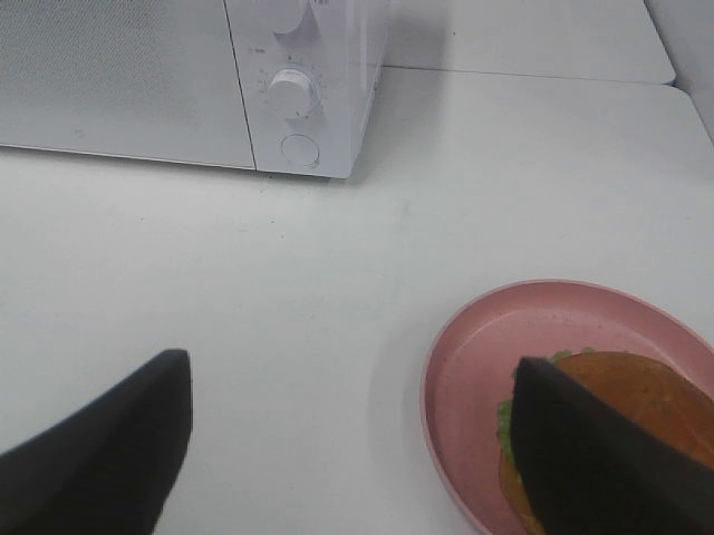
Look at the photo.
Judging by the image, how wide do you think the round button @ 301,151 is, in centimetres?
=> 3.3 cm
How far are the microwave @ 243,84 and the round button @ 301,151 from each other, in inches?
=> 3.1 in
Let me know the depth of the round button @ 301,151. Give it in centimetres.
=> 50.5 cm
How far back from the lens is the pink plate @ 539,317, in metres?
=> 0.408 m
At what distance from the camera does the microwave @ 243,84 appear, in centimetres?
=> 46.1 cm
